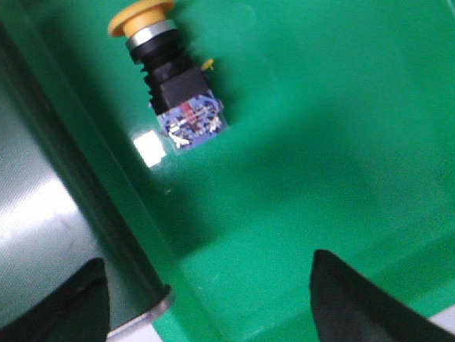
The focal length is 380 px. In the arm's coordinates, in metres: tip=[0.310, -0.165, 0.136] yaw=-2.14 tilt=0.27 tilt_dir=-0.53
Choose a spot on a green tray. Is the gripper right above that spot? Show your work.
Green tray: at (335, 156)
Where the gripper would land: (215, 211)
Error right in the image: about 0.075 m
Error up in the image: about 0.033 m
Image right, in the arm's axes = (cos(yaw), sin(yaw)) = (cos(-2.14), sin(-2.14)) = (-0.539, -0.842)
Image up, in the arm's axes = (-sin(yaw), cos(yaw)) = (0.842, -0.539)
Move = error right * image right + error up * image up = 0.075 * (-0.539, -0.842) + 0.033 * (0.842, -0.539) = (-0.013, -0.081) m
New position = tip + move = (0.310, -0.165) + (-0.013, -0.081) = (0.297, -0.246) m
Distance to move = sqrt((-0.013)^2 + (-0.081)^2) = 0.082 m
Lined up (within 0.02 m)? 0.082 >= 0.02, so no
